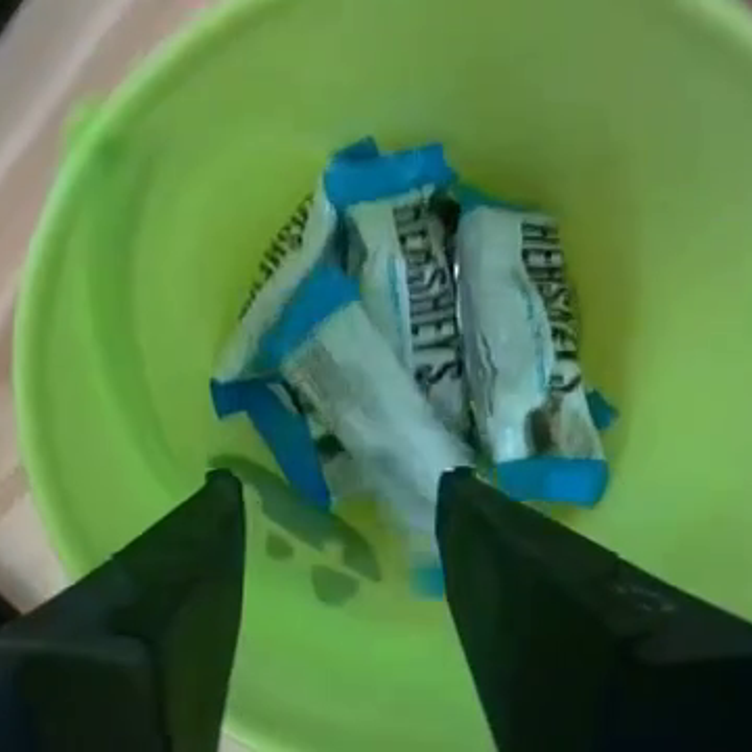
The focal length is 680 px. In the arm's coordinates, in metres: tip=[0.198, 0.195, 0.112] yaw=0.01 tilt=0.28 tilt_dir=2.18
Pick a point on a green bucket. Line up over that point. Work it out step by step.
Green bucket: pixel (636, 113)
Spot straight below the gripper: (366, 421)
Offset right in the picture ≈ 0.052 m
Offset up in the picture ≈ 0.067 m
Picture right, in the arm's axes = (cos(yaw), sin(yaw)) = (cos(0.01), sin(0.01)) = (1.000, 0.010)
Picture up, in the arm's axes = (-sin(yaw), cos(yaw)) = (-0.010, 1.000)
Move = offset right * picture right + offset up * picture up = 0.052 * (1.000, 0.010) + 0.067 * (-0.010, 1.000) = (0.051, 0.068) m
New position = tip + move = (0.198, 0.195) + (0.051, 0.068) = (0.249, 0.263) m
Distance to move = sqrt(0.051^2 + 0.068^2) = 0.085 m
Lined up already (within 0.02 m)? 0.085 >= 0.02, so no
